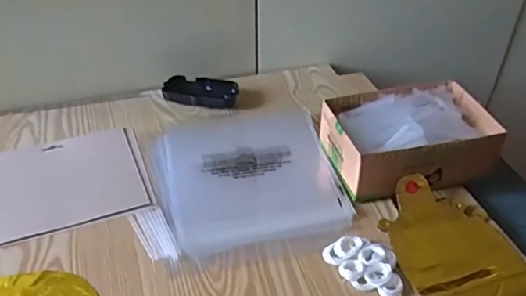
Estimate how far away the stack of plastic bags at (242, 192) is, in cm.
67.0
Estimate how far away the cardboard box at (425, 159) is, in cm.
64.2
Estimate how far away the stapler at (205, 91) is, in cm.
77.5
